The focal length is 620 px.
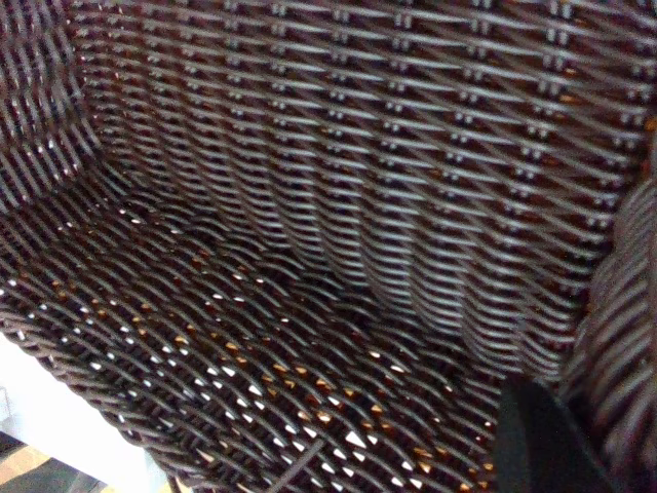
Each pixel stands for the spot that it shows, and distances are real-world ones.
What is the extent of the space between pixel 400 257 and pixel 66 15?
0.701 feet

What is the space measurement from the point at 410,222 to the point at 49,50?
0.212 metres

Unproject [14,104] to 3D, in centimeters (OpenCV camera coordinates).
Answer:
(-15.4, -7.4, 31.5)

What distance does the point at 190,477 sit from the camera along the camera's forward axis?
0.678 feet

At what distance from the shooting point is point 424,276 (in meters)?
0.253

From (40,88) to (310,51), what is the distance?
15.9 cm

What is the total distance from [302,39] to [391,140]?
56mm

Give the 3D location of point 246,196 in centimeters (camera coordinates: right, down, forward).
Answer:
(-3.6, -2.6, 29.5)

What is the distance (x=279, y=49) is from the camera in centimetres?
26.1

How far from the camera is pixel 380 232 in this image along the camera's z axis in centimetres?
25.8

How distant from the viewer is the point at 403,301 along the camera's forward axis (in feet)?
0.857

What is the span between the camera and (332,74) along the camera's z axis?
0.252 meters

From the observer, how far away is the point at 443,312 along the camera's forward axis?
253 mm

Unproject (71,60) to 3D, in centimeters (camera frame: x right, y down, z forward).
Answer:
(-13.2, -10.1, 33.0)

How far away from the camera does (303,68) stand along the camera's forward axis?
258mm

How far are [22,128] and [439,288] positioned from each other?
0.226 metres

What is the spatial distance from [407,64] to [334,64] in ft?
0.104

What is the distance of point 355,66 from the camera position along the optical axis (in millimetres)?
247
